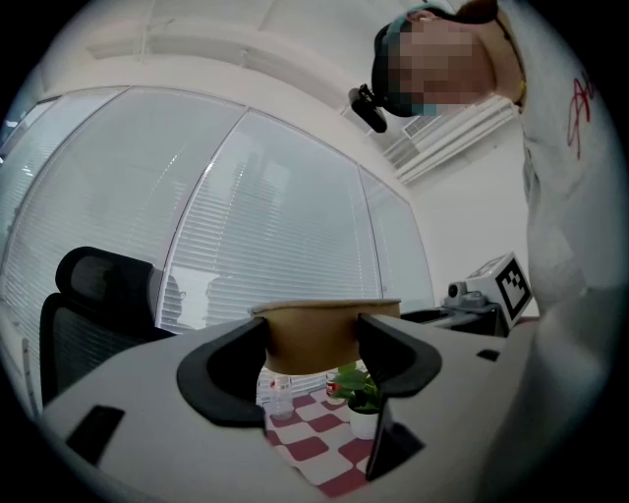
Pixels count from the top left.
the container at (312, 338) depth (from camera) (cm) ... 8.1
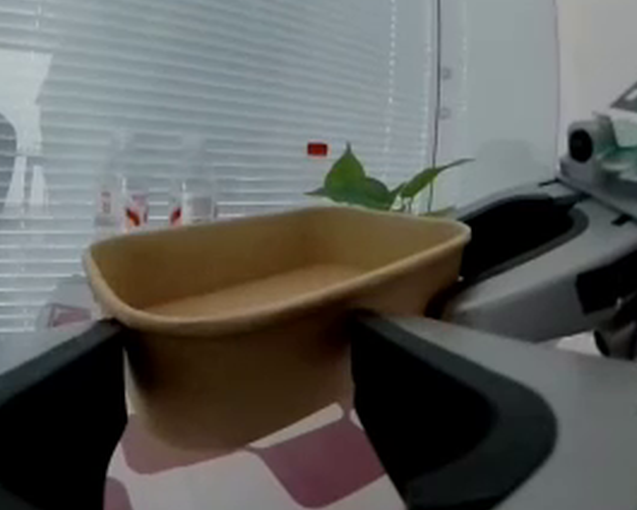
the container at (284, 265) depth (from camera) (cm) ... 17.2
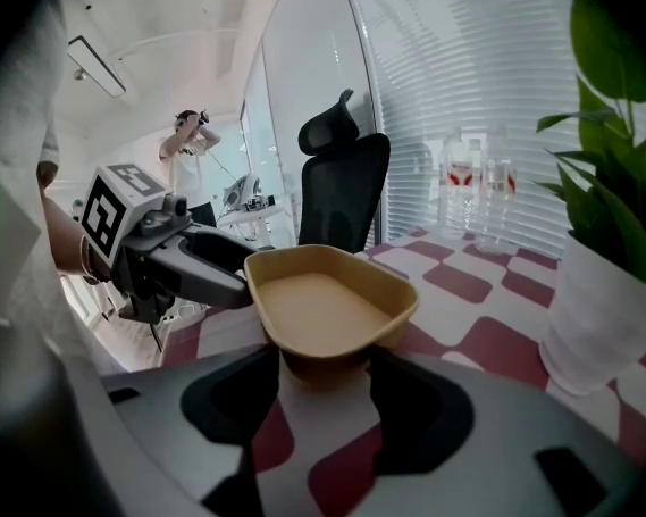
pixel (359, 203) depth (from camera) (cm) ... 48.1
